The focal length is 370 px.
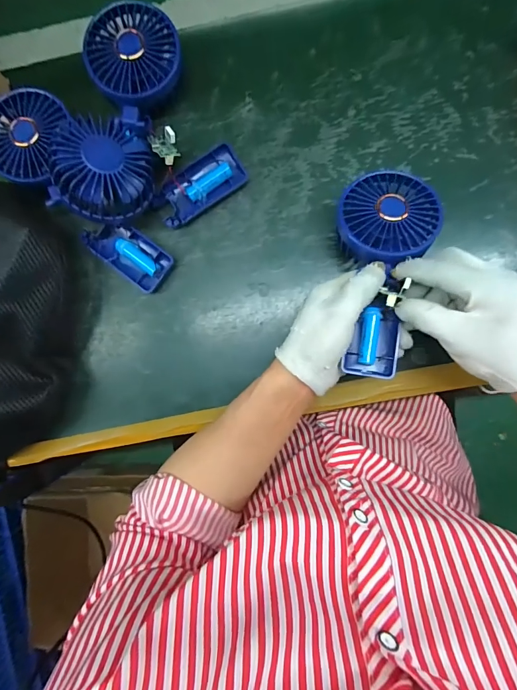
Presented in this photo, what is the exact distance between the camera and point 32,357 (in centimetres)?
34.3

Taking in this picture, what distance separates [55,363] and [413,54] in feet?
1.51

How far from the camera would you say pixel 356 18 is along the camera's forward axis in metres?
0.36

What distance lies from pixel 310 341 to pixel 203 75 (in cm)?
30.0

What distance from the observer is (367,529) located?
0.25 metres

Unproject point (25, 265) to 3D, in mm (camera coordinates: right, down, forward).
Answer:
(-214, -73, 339)

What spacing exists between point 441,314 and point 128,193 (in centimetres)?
28.3

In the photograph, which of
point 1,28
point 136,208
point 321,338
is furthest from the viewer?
point 1,28

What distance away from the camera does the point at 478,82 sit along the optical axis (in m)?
0.36

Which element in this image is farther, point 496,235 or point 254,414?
point 496,235

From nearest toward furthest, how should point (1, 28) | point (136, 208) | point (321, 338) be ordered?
1. point (321, 338)
2. point (136, 208)
3. point (1, 28)

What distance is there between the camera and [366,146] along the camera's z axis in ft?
1.22

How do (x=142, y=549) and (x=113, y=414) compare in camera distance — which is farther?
(x=113, y=414)

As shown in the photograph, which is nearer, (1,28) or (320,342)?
(320,342)

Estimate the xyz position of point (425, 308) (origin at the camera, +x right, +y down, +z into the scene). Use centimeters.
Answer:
(13.3, -2.9, 29.5)

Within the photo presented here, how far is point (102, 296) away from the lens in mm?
398

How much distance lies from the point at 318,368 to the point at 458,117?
29.1 centimetres

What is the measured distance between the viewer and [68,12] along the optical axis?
45.7cm

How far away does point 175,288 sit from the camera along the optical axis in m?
0.39

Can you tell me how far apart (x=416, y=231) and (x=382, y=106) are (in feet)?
0.49

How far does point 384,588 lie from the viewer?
22.7 centimetres

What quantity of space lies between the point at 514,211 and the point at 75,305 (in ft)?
1.47

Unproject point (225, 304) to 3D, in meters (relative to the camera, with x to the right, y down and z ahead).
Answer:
(-0.035, -0.041, 0.382)
